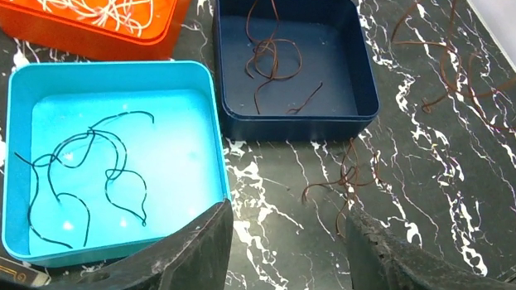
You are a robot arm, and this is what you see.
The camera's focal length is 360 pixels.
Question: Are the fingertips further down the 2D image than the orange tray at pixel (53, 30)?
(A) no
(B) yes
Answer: B

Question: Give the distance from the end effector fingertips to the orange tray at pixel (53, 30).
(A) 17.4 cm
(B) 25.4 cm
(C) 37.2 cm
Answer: C

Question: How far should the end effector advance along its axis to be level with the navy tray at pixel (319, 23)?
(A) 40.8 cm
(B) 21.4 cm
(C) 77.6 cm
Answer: A

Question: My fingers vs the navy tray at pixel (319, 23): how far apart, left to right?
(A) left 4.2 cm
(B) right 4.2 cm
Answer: B

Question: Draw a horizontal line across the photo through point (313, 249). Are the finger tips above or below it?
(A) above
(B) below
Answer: A

